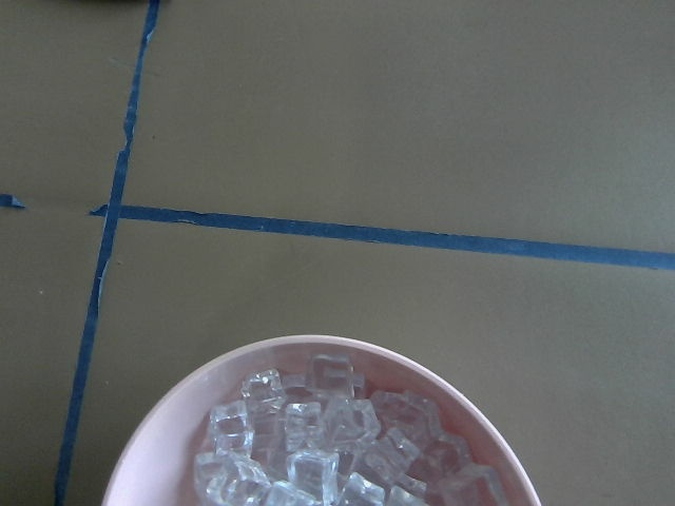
<question>Measure the straight-line distance from the surface at (103,420) to the surface at (489,93). Report lengths in m. Just the number.</question>
<answer>0.345</answer>
<question>Tell me: the surface at (134,39) or the surface at (380,359), which is nearer the camera?</question>
<answer>surface at (380,359)</answer>
<question>Estimate depth: the surface at (489,93). Report lengths in m. Just the number.</question>
<answer>0.328</answer>
<question>Distance of the surface at (69,101) from the lens? Report lengths in m. Just the number.</question>
<answer>0.379</answer>
<question>What's the camera depth reading for the surface at (103,420)? Report lengths in m. Just the number.</question>
<answer>0.336</answer>
<question>Tell me the distance from the camera to the surface at (76,290). Report lengths in m. Just the number.</question>
<answer>0.354</answer>
